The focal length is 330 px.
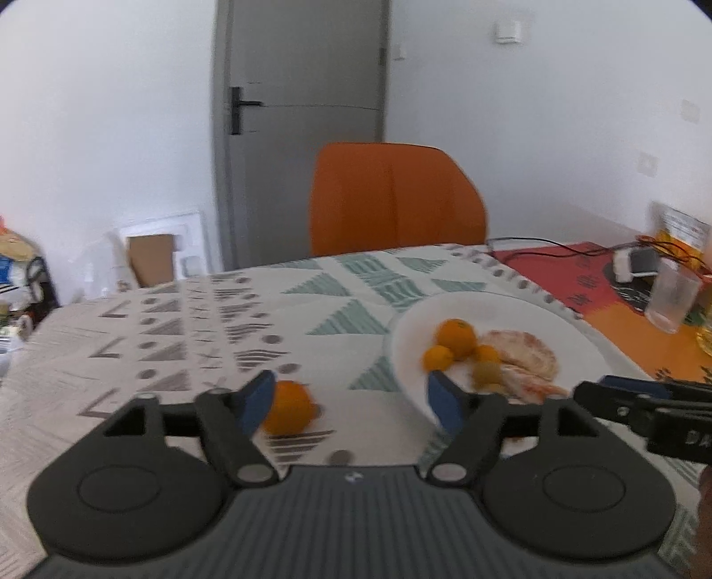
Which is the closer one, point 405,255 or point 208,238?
point 405,255

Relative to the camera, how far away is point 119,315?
1.074 ft

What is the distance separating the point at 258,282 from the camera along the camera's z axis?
0.41 meters

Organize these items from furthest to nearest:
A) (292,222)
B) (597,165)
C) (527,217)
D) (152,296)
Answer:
(292,222), (527,217), (597,165), (152,296)

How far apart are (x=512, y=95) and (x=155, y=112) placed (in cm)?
144.7

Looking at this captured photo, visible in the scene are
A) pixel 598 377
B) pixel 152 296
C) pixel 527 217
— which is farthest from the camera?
pixel 527 217

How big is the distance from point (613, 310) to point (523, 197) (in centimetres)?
65.2

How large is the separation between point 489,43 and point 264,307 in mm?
1179

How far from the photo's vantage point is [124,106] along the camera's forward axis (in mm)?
1030

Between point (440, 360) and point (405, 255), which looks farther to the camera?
point (405, 255)

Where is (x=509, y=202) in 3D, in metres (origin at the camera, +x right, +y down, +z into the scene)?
(0.527, -0.321, 0.995)

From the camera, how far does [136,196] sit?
1254 mm

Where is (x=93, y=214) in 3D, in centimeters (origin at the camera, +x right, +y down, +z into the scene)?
(-124.2, -39.6, 118.1)

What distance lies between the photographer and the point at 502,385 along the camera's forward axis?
0.24 metres

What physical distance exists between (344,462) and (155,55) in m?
1.67

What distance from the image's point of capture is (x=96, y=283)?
1.14m

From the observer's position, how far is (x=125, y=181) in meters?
1.20

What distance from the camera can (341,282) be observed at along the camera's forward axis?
414 mm

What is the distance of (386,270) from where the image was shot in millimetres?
452

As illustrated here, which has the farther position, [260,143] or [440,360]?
[260,143]

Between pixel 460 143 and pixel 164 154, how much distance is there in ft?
4.20

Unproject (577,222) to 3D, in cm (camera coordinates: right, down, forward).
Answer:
(63.7, -21.3, 76.5)

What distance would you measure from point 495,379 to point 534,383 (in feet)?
0.11
